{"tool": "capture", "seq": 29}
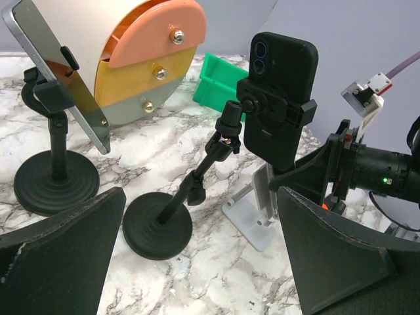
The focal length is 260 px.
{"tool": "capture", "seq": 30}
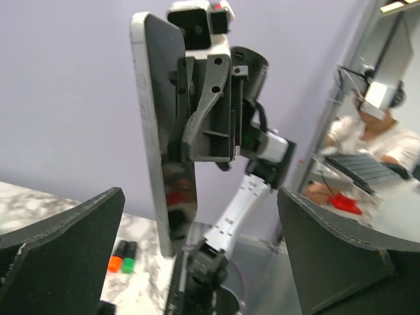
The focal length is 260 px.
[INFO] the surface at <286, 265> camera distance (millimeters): 805
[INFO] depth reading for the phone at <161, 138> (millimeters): 145
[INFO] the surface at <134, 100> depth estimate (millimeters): 747
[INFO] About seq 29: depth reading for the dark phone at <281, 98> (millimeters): 258
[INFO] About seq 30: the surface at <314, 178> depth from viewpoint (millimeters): 794
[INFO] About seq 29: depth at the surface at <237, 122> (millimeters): 257
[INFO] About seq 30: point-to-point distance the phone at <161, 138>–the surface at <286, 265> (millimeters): 788
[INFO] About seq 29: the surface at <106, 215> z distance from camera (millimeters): 124
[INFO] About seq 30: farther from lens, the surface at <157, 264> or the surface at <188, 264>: surface at <157, 264>
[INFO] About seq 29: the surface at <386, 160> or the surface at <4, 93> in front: surface at <386, 160>
